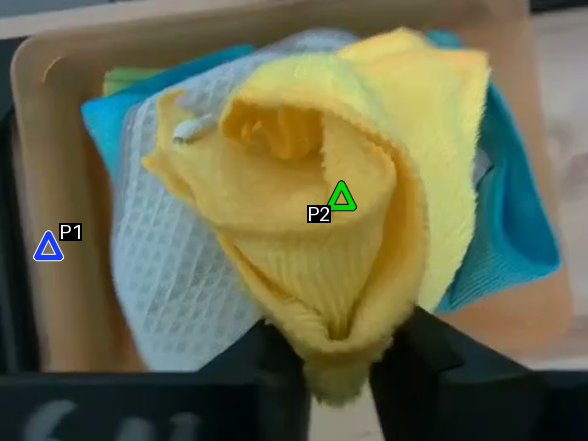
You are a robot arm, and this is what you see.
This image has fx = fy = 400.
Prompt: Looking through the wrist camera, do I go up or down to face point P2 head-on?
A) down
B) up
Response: B) up

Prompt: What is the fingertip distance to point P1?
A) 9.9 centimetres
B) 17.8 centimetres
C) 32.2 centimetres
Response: B) 17.8 centimetres

